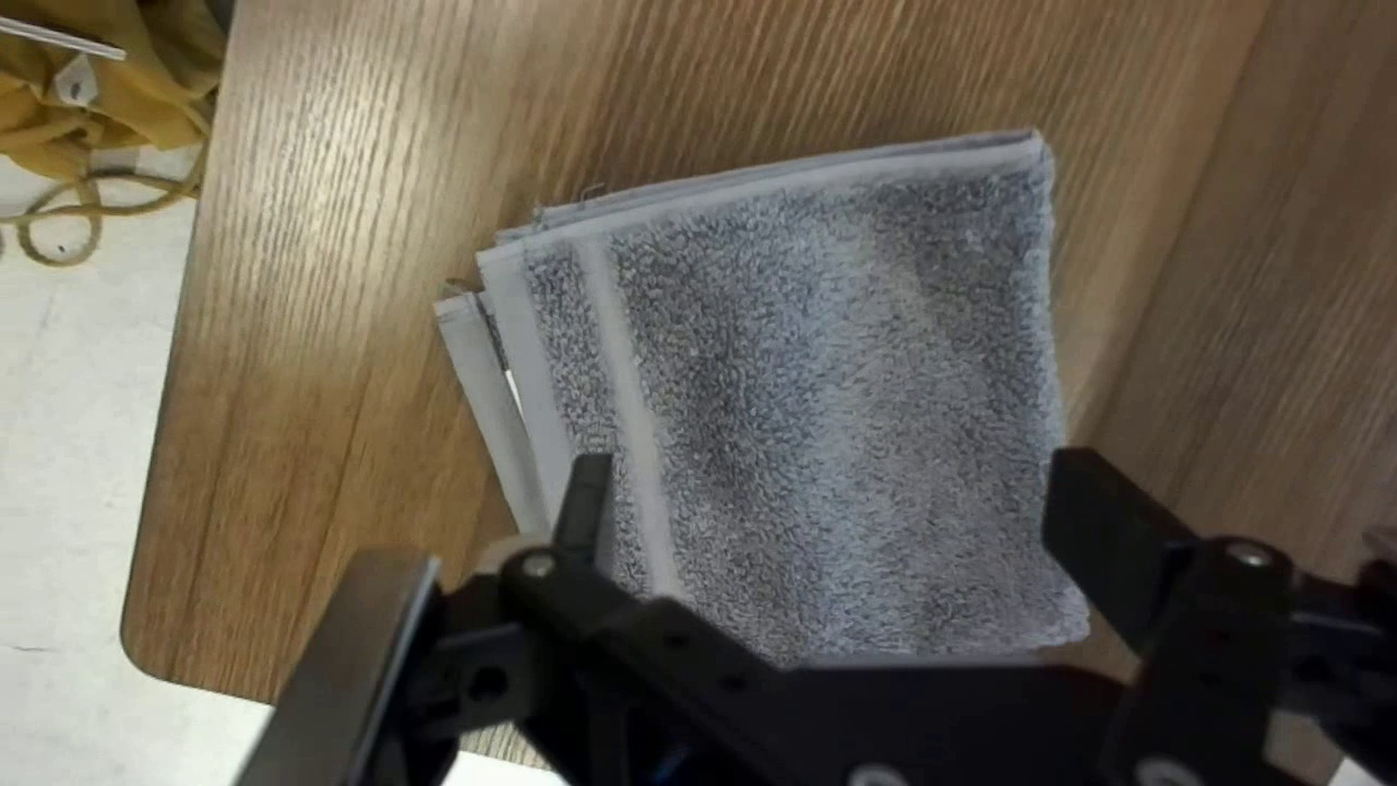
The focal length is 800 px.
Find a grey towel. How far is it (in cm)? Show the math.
Position in the image: (778, 336)
Endpoints: (527, 432), (1056, 388)
Size in pixels = √((1056 - 527)² + (432 - 388)²) = 531 px
Physical size ≈ 17.2 cm
Depth = focal length · physical size / size in pixels = 800 · 17.2 / 531 = 25.9 cm
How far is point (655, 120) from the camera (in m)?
0.246
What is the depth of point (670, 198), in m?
0.233
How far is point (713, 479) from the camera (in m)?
0.265
